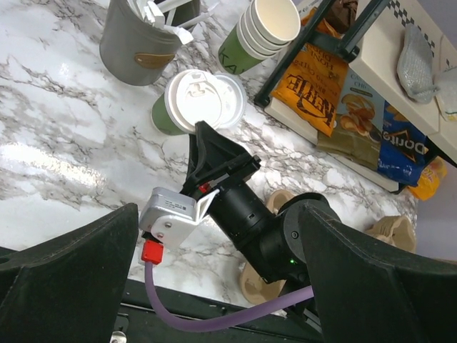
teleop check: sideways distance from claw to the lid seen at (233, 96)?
right 0.5 in
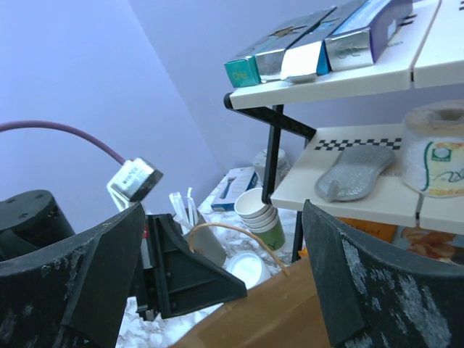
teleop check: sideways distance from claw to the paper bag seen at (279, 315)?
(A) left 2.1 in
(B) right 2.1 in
B
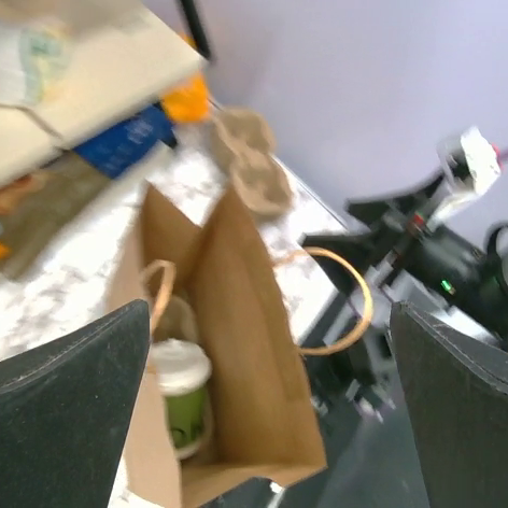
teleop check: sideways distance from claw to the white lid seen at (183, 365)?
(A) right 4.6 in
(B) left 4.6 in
B
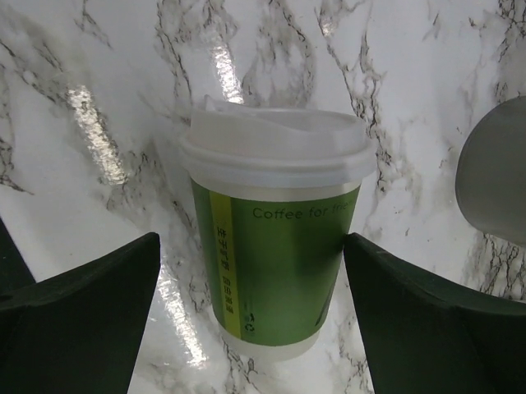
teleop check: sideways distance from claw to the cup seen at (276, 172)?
right 0.4 in
